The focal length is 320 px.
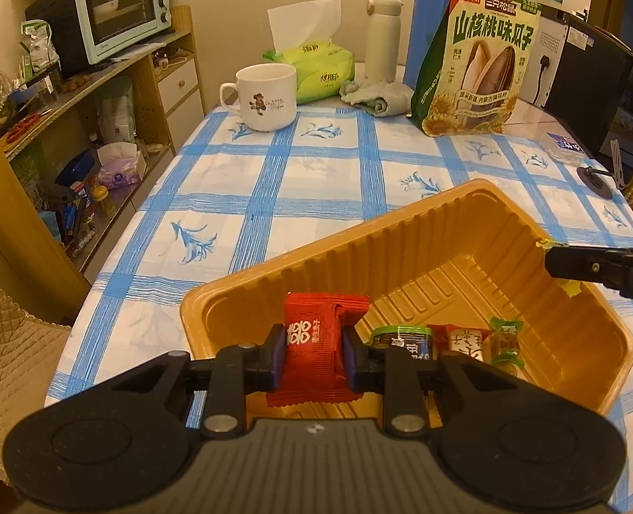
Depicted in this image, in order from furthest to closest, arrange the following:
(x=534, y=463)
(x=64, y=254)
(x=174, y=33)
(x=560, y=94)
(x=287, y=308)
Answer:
(x=174, y=33) > (x=560, y=94) > (x=64, y=254) > (x=287, y=308) > (x=534, y=463)

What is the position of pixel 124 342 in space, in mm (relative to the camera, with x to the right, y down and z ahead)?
(-158, 70, 222)

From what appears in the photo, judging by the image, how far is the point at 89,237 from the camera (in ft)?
2.22

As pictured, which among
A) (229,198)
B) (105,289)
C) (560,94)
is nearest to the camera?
(105,289)

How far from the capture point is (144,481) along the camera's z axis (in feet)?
0.13

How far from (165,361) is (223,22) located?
1249 millimetres

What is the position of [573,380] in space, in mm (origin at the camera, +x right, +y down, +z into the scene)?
(209, 101, 182)

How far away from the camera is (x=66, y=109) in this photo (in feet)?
1.60

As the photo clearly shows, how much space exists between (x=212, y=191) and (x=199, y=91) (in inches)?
40.80

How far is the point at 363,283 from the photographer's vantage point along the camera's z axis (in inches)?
9.24

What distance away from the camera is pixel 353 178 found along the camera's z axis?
0.35 m

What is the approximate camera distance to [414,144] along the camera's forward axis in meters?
0.41

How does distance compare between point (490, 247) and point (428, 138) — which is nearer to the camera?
point (490, 247)

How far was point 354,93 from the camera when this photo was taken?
0.47 meters

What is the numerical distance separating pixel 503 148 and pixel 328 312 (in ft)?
1.48

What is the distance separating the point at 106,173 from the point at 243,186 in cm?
70.7

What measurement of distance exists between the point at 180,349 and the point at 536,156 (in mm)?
564

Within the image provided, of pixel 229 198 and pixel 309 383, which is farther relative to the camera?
pixel 229 198

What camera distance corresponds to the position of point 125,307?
9.54 inches

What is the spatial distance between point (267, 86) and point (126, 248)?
0.852 ft

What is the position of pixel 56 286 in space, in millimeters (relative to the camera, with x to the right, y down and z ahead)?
(-687, 81, 634)

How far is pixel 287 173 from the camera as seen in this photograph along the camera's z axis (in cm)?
35.9

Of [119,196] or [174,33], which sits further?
[174,33]
